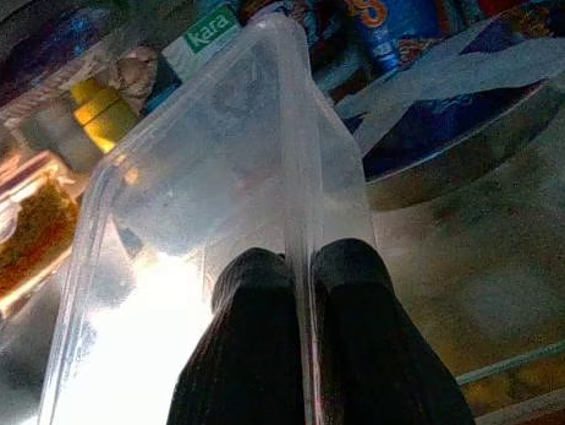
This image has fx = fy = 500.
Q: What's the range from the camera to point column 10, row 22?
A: 0.347 metres
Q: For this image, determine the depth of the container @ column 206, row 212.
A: 0.182 metres
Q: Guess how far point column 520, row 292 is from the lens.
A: 0.219 metres
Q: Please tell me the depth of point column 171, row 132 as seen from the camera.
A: 0.179 metres
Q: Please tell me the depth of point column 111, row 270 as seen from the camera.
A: 0.200 metres
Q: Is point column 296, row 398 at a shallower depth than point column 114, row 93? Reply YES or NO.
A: YES
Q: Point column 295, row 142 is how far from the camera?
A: 0.109 metres
